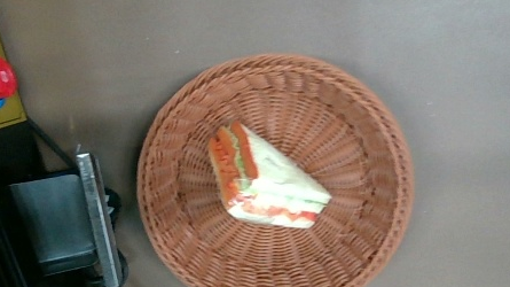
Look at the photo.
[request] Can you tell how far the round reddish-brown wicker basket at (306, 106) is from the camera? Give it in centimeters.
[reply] I'd say 48.7 cm.
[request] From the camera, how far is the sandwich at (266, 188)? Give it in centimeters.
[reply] Somewhere near 39.7 cm.
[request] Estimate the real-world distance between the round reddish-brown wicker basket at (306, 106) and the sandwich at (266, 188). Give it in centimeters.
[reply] Estimated: 13.6 cm.
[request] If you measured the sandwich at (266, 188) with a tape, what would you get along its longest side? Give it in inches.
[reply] 5.6 in end to end.
